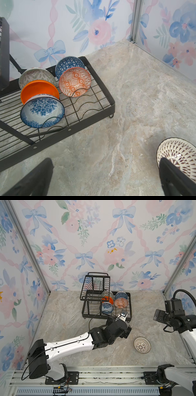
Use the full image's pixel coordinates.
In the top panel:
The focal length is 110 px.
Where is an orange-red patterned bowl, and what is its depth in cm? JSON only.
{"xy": [75, 81], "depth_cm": 44.9}
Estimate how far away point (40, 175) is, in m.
0.08
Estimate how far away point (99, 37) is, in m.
0.61
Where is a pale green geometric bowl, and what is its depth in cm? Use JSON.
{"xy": [36, 75], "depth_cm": 37.9}
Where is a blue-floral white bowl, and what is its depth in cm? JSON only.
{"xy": [42, 110], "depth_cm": 37.5}
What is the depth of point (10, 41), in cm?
42.0
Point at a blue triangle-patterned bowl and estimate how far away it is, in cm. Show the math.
Pixel: (69, 65)
Endpoints: (55, 71), (81, 60)
Size in pixels = √((81 - 55)² + (71 - 60)²) = 28 px
True size ≈ 10.5 cm
Depth = focal length · true size / size in pixels = 110 · 10.5 / 28 = 41.2 cm
